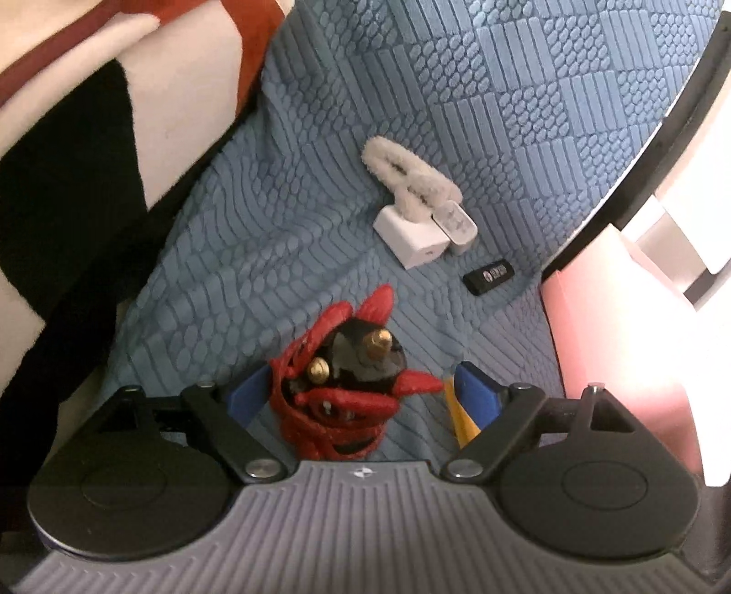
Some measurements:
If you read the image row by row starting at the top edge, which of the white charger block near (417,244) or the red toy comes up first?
the white charger block
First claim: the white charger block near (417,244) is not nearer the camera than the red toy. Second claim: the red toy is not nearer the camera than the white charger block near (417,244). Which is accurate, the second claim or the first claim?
the first claim
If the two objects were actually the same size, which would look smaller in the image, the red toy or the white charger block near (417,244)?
the white charger block
